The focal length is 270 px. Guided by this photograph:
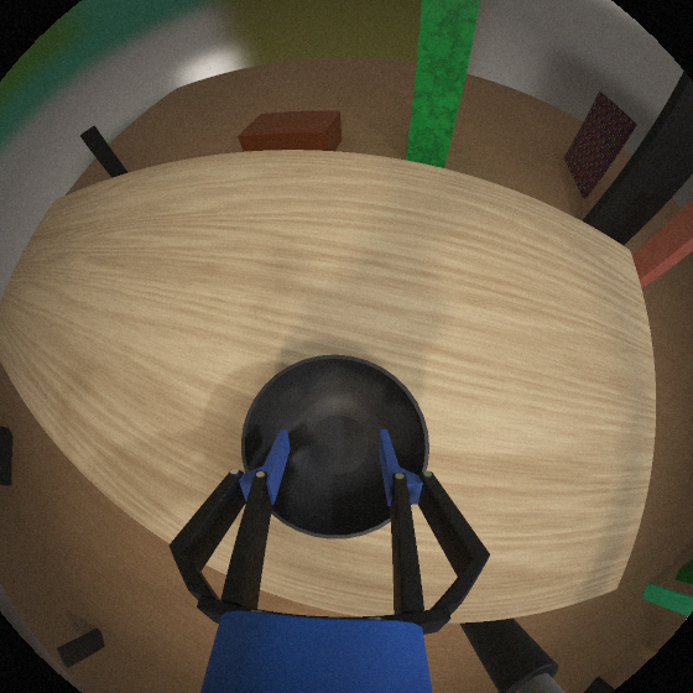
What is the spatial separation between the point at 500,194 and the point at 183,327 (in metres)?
0.470

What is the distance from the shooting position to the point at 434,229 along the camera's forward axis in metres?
0.298

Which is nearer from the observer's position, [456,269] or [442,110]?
[456,269]

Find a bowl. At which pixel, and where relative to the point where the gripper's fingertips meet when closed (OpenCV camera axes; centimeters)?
(334, 442), offset (-0.2, 2.0, 5.1)

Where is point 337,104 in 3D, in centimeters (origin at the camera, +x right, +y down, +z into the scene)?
(-7.8, -203.8, 164.5)

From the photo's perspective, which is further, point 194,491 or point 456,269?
point 456,269

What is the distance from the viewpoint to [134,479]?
8.74 inches

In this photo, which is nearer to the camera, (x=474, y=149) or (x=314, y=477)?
(x=314, y=477)

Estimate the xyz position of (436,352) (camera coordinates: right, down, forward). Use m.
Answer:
(0.087, 0.005, 0.252)

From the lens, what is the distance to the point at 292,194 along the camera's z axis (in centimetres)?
32.7

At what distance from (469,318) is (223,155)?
49.9cm

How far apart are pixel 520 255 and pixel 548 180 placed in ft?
6.341

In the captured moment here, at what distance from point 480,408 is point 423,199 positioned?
0.268 metres

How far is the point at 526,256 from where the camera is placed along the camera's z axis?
0.928 feet

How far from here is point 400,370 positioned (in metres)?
0.249

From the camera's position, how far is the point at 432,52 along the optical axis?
647mm

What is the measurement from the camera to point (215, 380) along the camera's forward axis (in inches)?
10.00

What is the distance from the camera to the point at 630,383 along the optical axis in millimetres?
223
